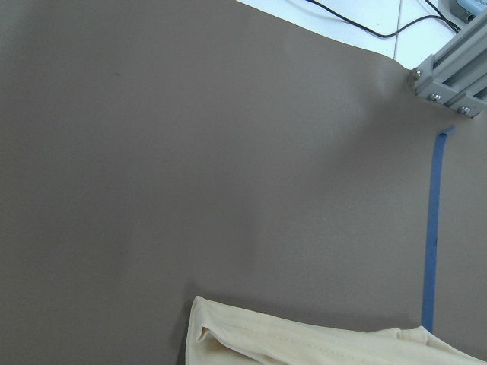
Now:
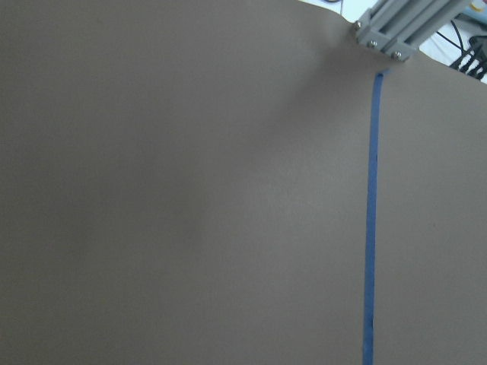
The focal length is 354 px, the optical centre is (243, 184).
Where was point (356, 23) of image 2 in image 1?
[415, 72]
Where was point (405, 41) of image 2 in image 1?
[475, 95]
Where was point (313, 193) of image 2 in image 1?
[353, 284]
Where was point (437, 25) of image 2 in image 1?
out of view
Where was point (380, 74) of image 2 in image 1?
[443, 134]
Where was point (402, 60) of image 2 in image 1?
[471, 116]
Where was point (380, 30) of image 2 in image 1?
[444, 82]
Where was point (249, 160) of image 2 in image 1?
[275, 241]
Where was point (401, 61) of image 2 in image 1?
[469, 117]
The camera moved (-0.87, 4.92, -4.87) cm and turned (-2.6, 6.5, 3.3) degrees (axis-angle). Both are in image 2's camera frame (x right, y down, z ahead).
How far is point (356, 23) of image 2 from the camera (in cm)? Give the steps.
Same point in image 1: (415, 72)
Lens distortion: small
Without the rotation = (415, 72) rotated by (2.6, -6.5, -3.3) degrees = (363, 51)
Disparity in y = 51 − 23 = 28 px
Pixels from centre = 51 − 184 = -133 px
Depth = (focal length × move down − pixels from centre × move ahead) ÷ disparity = (354 × 4.92 − (-133) × (-4.87)) ÷ 28 = (1741.68 − 647.71) ÷ 28 = 1093.97 ÷ 28 = 39.1 cm
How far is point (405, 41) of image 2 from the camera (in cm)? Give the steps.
Same point in image 1: (475, 95)
Lens distortion: small
Without the rotation = (475, 95) rotated by (2.6, -6.5, -3.3) degrees = (418, 72)
Disparity in y = 72 − 41 = 31 px
Pixels from centre = 72 − 184 = -112 px
Depth = (focal length × move down − pixels from centre × move ahead) ÷ disparity = (354 × 4.92 − (-112) × (-4.87)) ÷ 31 = (1741.68 − 545.44) ÷ 31 = 1196.24 ÷ 31 = 38.6 cm
